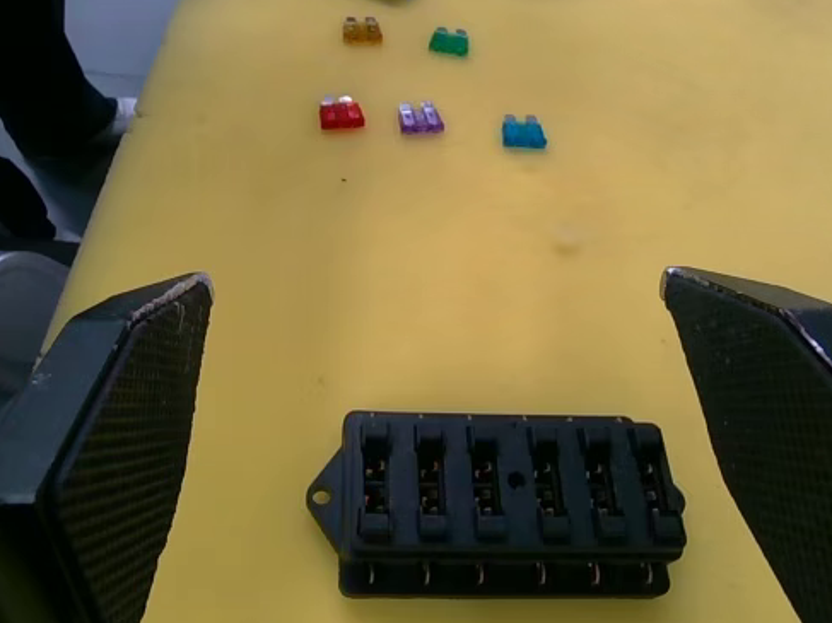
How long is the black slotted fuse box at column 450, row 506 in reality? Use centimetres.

10.3cm

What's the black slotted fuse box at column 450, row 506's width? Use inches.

1.9in

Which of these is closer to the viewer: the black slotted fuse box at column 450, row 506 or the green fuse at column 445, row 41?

the black slotted fuse box

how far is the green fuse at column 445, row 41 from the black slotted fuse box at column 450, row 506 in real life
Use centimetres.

21.9cm

